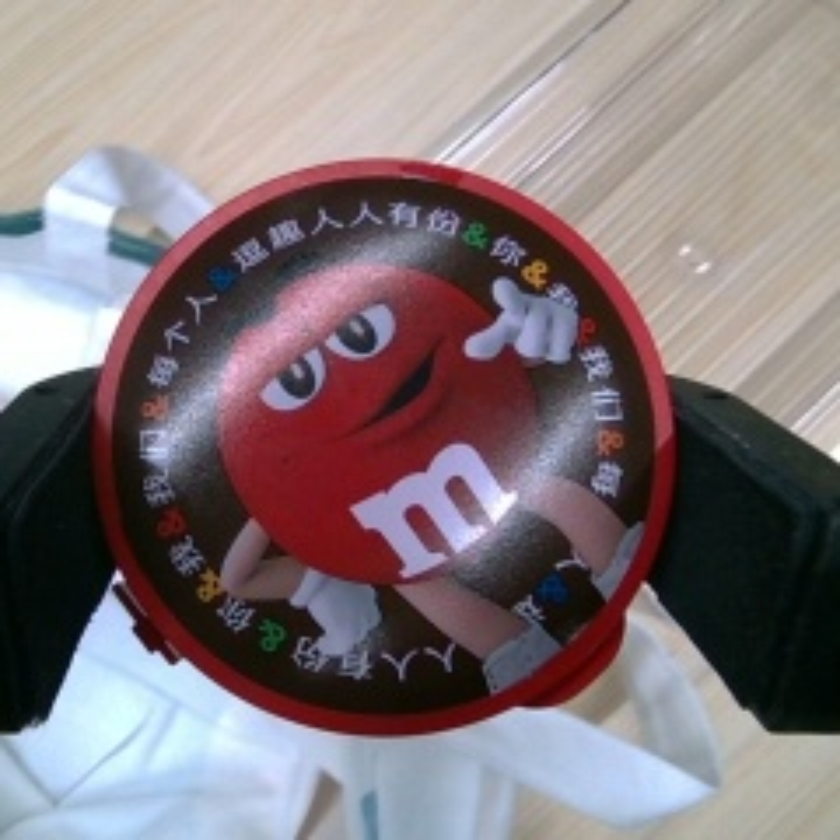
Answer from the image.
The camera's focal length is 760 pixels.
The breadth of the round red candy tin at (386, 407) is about sixty-six millimetres.
